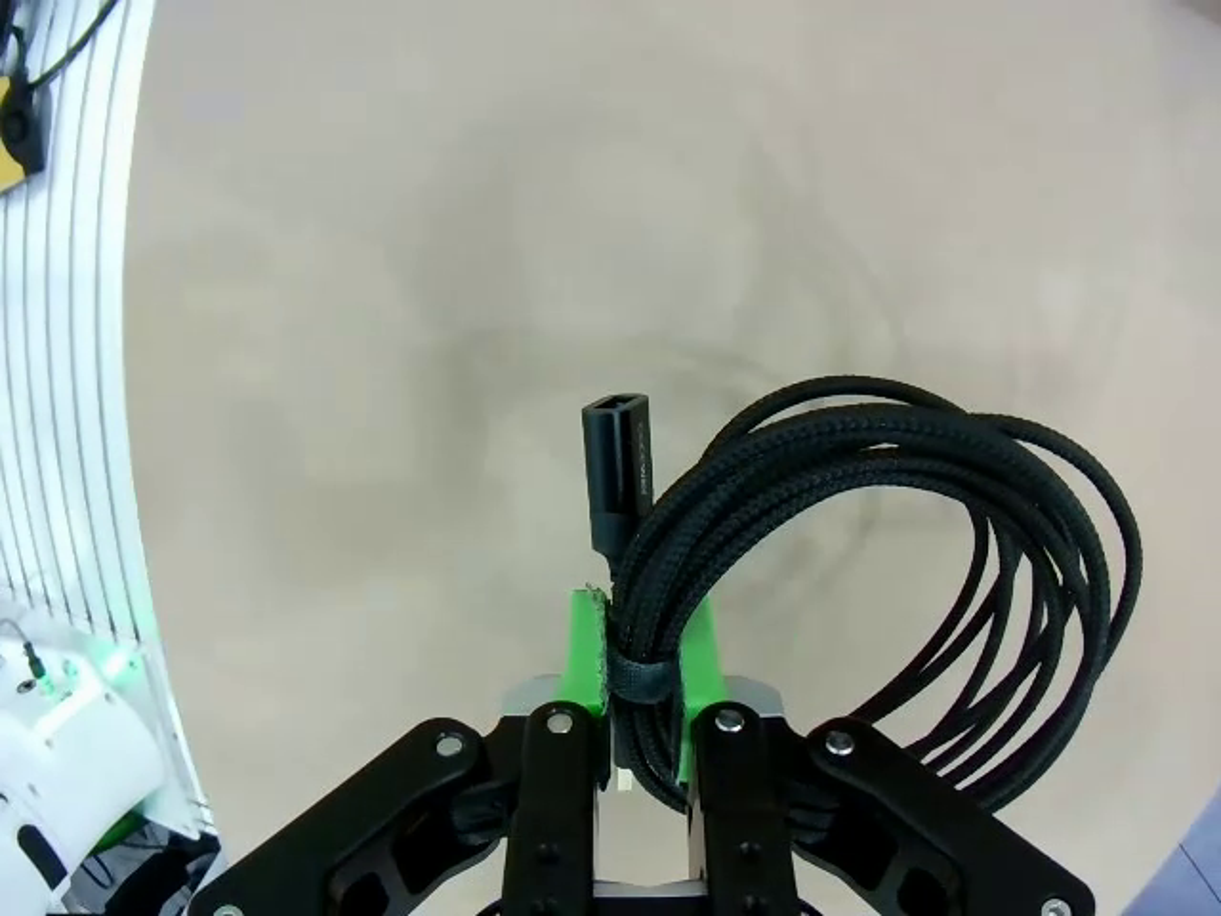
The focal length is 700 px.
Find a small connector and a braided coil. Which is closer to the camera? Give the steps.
Small connector: at (615, 460), depth: about 13.7 cm
Braided coil: at (916, 518), depth: about 22.1 cm
Comparison: 13.7 < 22.1
Answer: small connector
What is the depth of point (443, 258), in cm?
20.6
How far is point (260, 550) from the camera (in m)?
0.248
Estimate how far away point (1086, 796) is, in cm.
26.2
